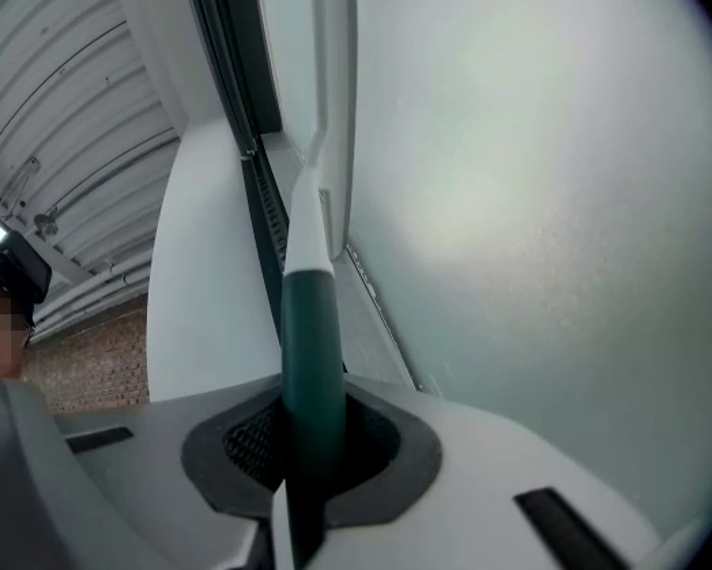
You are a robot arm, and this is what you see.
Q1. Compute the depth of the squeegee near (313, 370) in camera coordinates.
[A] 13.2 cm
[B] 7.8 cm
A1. [B] 7.8 cm

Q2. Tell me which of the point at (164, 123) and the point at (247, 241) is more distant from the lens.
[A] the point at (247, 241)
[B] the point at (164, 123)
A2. [B] the point at (164, 123)

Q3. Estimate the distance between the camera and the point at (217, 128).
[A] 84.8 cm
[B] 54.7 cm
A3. [B] 54.7 cm

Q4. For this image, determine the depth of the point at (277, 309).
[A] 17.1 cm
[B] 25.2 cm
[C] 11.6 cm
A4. [B] 25.2 cm

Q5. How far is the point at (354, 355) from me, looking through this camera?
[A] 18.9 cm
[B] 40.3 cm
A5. [A] 18.9 cm

